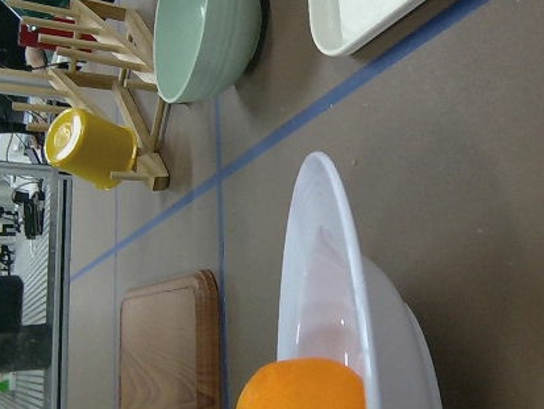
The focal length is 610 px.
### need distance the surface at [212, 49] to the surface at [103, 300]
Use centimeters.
60.9

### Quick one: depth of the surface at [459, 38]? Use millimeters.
269

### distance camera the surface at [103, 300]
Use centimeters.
94.0

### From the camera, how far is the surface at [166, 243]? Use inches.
26.2

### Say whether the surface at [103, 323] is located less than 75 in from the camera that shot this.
Yes

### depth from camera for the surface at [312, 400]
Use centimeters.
21.5

